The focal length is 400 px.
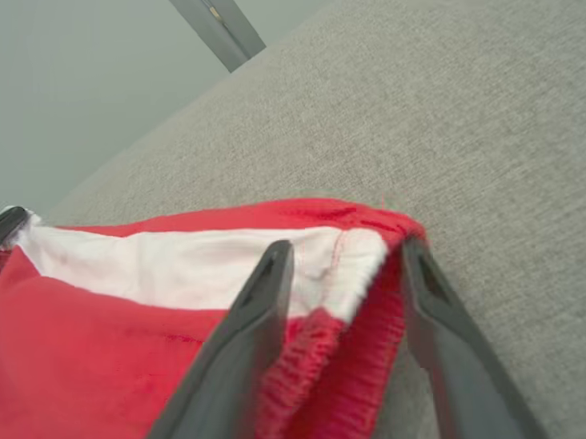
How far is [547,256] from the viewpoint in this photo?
10.7 cm

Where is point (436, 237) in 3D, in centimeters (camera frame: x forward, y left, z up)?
(12.9, -4.9, -0.6)

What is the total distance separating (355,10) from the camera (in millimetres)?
274

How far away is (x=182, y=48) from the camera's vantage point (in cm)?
62.7

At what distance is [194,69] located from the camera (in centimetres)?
65.0

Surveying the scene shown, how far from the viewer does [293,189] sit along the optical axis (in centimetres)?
18.5

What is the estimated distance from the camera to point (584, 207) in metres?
0.11

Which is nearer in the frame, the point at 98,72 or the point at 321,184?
the point at 321,184

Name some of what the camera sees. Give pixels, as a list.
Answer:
- garment [59, 365]

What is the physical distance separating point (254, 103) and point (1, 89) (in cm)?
57.2

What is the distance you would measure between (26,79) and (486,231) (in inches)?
28.46

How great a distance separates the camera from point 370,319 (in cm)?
11.4

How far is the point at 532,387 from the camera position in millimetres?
93

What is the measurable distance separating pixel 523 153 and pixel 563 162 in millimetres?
13

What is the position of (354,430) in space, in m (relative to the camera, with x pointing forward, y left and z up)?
(0.106, -0.017, -0.058)

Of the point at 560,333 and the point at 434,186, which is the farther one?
the point at 434,186

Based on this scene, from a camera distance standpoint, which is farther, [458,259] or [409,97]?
[409,97]

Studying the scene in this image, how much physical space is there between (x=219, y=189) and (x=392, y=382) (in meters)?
0.14
